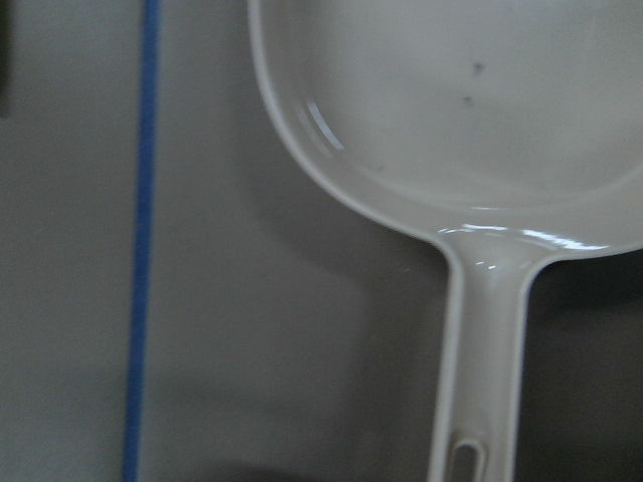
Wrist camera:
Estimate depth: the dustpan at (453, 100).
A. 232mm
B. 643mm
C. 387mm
A
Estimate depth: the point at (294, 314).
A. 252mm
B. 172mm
A
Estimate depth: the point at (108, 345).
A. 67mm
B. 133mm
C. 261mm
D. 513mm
C
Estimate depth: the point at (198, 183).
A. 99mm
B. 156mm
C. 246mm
C
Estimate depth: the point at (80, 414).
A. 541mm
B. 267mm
B
